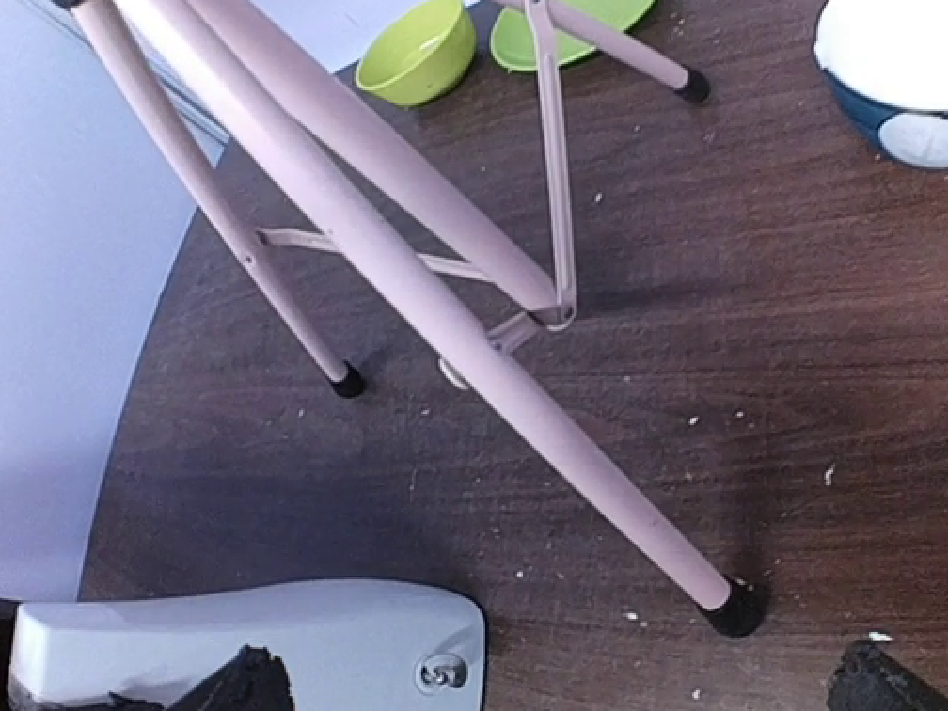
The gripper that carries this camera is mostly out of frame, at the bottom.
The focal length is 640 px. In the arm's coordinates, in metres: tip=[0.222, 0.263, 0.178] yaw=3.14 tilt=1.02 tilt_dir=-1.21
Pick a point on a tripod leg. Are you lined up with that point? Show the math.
Tripod leg: pixel (96, 15)
Going straight down, the gripper lands at: (775, 669)
Gap right in the picture ≈ -0.100 m
Gap up in the picture ≈ 0.163 m
Picture right, in the arm's axes = (cos(yaw), sin(yaw)) = (cos(3.14), sin(3.14)) = (-1.000, 0.002)
Picture up, in the arm's axes = (-sin(yaw), cos(yaw)) = (-0.002, -1.000)
Move = gap right × picture right + gap up × picture up = -0.100 × (-1.000, 0.002) + 0.163 × (-0.002, -1.000) = (0.100, -0.163) m
Target = tip + move = (0.222, 0.263) + (0.100, -0.163) = (0.322, 0.100) m
Length of the move = √(0.100² + (-0.163)²) = 0.191 m
Lined up (within 0.02 m)? 0.191 ≥ 0.02, so no
